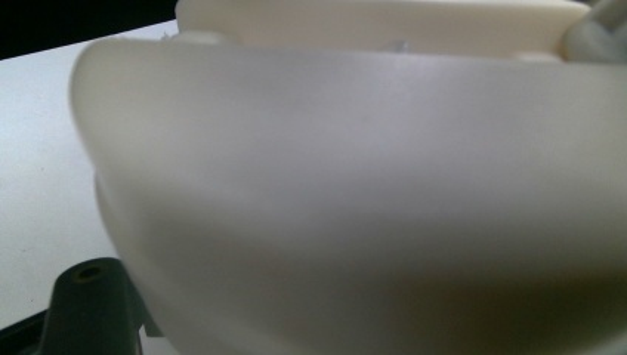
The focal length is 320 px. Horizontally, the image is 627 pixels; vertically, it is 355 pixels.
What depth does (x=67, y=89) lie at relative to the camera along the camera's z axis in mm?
265

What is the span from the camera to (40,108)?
243mm

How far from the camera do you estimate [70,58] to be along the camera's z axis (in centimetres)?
31.3

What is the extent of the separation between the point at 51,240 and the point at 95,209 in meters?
0.023

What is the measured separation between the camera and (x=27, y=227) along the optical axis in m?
0.159

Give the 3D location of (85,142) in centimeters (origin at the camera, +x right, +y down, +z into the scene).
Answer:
(-14.9, -2.3, 20.9)

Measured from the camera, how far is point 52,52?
0.323 metres

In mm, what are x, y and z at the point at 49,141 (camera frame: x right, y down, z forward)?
(-176, -25, 213)

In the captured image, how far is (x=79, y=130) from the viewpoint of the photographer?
0.723ft

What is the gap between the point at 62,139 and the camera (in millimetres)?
214

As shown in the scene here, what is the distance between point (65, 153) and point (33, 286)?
99 millimetres

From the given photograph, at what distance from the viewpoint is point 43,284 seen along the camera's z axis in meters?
0.136

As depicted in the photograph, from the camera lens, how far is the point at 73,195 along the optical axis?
17.6 cm

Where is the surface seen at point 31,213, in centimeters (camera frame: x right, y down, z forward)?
(-14.6, 1.8, 16.6)

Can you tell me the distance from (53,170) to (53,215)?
4.0cm
